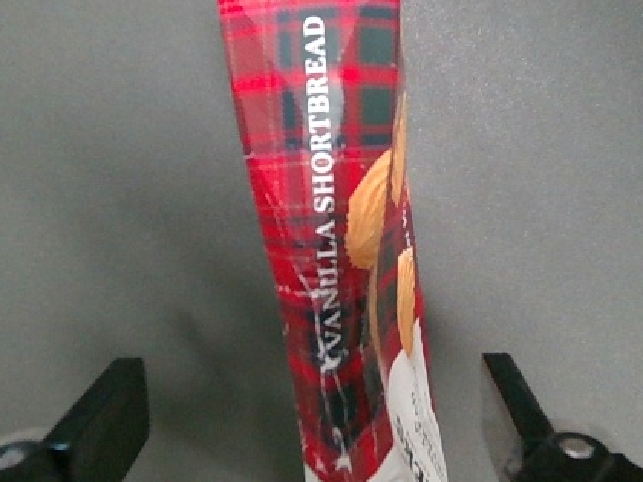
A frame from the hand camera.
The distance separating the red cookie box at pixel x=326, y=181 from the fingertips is 6.9 cm.
